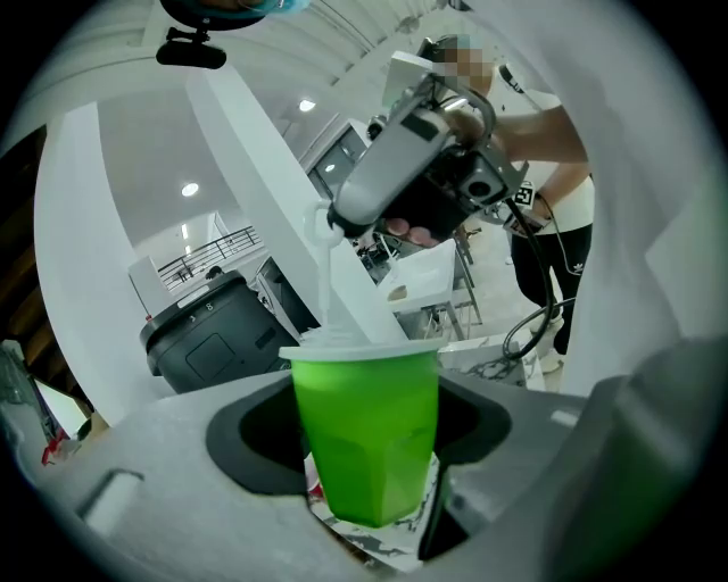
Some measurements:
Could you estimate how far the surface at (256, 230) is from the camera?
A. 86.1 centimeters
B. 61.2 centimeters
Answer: B.
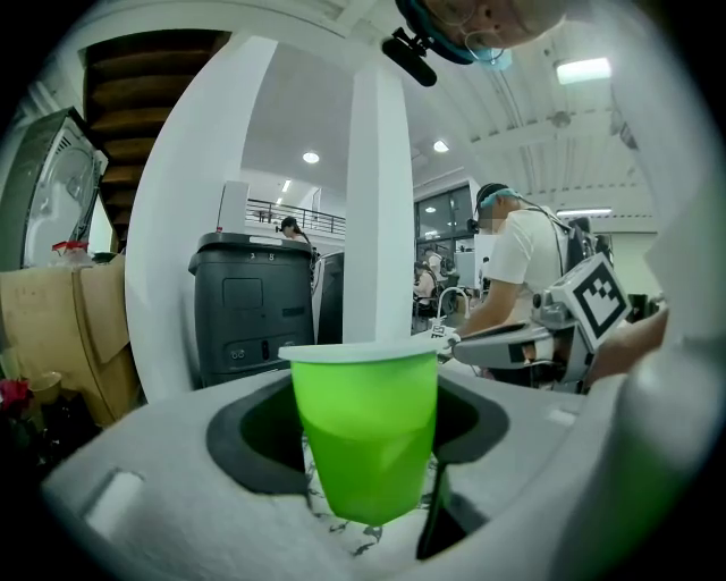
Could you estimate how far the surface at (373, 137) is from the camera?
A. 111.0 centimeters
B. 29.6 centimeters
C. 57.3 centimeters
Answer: C.
